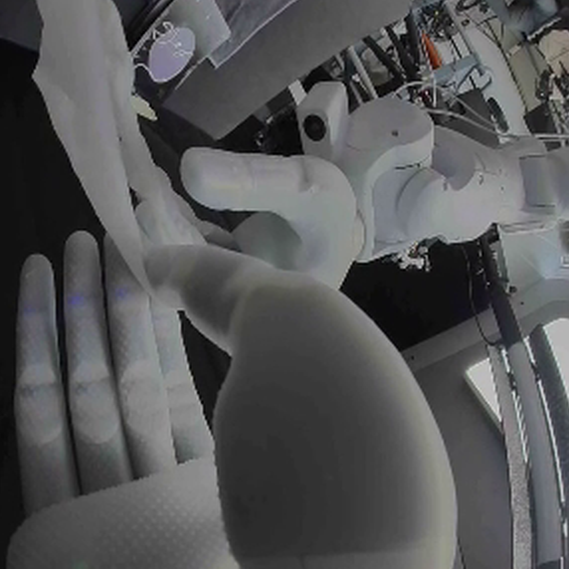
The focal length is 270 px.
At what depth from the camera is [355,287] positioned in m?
2.607

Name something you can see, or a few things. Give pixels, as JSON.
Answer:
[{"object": "sheet", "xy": [84, 80]}]

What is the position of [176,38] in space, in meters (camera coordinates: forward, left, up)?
(0.322, 0.141, 0.301)

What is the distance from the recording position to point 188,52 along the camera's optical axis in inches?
14.20

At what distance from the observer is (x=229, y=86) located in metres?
0.543

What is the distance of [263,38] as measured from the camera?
18.30 inches

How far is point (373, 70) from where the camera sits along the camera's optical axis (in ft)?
4.519

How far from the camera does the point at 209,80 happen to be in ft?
1.609

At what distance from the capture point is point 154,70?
34.2cm

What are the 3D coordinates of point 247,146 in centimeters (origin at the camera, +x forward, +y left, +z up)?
(244.1, 31.2, 105.7)

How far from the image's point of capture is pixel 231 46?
42.7 cm
